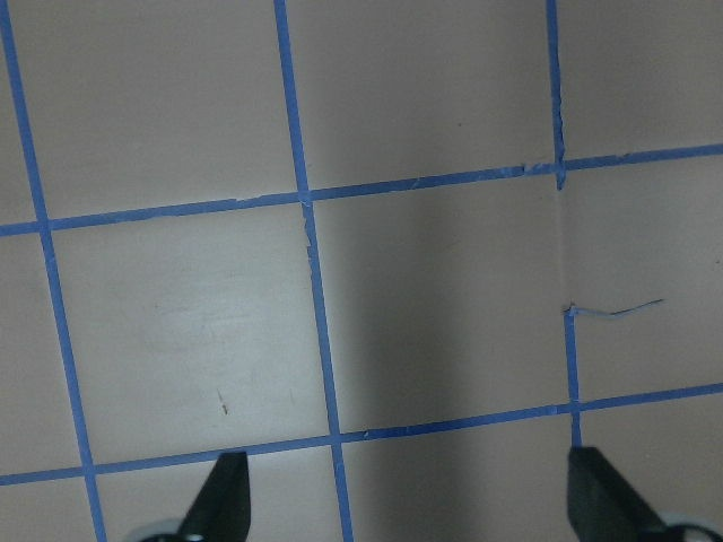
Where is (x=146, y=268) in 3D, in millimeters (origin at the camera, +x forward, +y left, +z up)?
(489, 204, 5)

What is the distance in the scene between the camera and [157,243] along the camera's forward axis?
1.598 ft

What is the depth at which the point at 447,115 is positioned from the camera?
48.5 centimetres

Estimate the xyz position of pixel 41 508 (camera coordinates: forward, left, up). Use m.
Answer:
(0.513, 0.318, -0.232)

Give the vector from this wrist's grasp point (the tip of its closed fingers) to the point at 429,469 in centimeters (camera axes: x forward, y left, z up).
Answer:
(36.7, -5.3, -14.0)

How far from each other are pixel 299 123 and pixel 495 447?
370 millimetres

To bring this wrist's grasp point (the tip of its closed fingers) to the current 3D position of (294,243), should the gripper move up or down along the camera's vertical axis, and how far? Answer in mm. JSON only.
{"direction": "up", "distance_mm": 85}

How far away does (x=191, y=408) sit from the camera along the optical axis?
50.8 cm

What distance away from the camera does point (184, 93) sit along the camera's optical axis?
0.472 m

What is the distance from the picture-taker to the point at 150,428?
0.508m

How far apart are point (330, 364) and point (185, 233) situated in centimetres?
18.4

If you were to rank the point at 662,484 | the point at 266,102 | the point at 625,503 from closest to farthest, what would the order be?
the point at 625,503, the point at 266,102, the point at 662,484

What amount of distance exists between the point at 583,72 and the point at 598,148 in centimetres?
7.1

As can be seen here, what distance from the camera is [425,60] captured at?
0.478m

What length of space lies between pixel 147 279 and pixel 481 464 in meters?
0.374

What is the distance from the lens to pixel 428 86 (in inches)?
18.94

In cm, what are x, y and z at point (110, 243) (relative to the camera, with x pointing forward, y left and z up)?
(48.5, 23.5, 2.8)

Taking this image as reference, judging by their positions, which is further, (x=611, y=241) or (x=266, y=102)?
(x=611, y=241)

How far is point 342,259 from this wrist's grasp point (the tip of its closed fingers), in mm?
346

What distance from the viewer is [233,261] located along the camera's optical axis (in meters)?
0.493

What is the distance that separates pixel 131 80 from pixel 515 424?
48.8 centimetres

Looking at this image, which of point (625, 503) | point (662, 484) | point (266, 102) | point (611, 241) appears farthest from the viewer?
point (662, 484)

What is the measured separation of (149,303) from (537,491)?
0.428m

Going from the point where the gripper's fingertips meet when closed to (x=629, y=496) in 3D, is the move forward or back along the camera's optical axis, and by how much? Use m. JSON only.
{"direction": "back", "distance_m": 0.042}

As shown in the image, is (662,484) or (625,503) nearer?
(625,503)

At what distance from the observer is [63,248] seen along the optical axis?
0.483m
